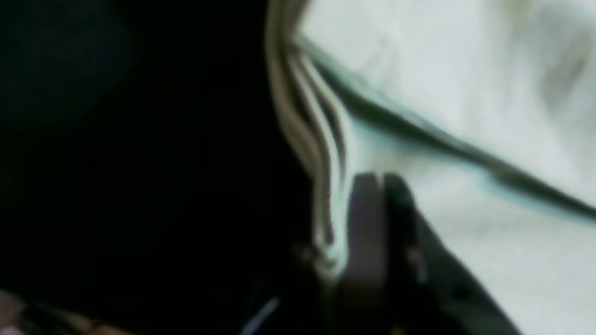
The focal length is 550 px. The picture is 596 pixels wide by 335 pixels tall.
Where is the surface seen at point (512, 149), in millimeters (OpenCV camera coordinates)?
(52, -4, 130)

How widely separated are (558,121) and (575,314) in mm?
53

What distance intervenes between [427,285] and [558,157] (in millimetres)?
72

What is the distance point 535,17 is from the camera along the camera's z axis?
0.130 meters

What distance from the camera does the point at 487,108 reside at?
129 mm

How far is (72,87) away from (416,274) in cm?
7.6

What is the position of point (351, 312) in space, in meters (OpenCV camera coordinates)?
(0.010, 0.025, 0.093)

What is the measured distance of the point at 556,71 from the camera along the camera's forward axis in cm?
13.1

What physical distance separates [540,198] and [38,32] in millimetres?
118

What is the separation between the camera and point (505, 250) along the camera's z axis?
136mm

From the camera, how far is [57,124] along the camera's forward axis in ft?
0.377

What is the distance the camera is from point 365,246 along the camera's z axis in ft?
0.322

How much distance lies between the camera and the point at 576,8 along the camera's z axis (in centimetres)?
13.0

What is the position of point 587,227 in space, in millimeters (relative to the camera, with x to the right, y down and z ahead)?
(77, 16, 139)

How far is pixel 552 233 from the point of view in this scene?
138 millimetres

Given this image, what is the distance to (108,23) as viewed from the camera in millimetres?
116
